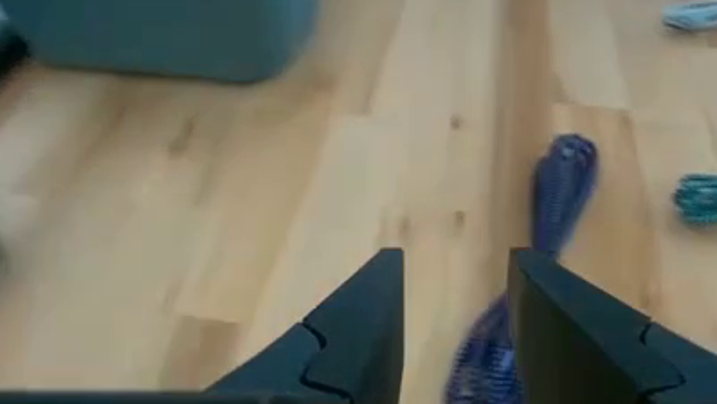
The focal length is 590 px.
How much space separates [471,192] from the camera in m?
0.304

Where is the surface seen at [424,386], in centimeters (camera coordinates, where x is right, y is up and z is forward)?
(2.6, -7.3, 23.2)

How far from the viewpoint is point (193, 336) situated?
0.839ft

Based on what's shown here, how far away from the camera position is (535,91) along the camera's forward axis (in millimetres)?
362

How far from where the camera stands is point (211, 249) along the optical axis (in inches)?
11.37

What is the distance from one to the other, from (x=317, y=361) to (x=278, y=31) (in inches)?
12.74

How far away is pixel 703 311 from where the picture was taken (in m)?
0.244

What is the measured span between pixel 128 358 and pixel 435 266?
0.448 ft

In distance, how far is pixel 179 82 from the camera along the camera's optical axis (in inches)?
15.29

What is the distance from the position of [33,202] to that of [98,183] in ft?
0.106

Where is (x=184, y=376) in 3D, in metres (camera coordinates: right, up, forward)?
(-0.069, -0.070, 0.244)

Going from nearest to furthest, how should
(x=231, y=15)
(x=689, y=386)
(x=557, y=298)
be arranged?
(x=689, y=386)
(x=557, y=298)
(x=231, y=15)

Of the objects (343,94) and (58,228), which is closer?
(58,228)

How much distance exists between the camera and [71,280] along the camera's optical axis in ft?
0.924

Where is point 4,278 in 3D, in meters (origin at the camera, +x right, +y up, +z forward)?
(-0.164, -0.035, 0.286)

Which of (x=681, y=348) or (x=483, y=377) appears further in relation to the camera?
(x=483, y=377)

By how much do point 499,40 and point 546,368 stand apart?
1.175 feet

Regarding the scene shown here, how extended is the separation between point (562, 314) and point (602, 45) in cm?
37.0

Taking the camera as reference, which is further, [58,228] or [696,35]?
[696,35]

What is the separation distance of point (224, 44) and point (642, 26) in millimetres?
297

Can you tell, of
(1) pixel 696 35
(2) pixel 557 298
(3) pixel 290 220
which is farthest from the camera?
(1) pixel 696 35

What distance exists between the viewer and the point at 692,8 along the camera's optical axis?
412mm

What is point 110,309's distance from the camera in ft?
0.882
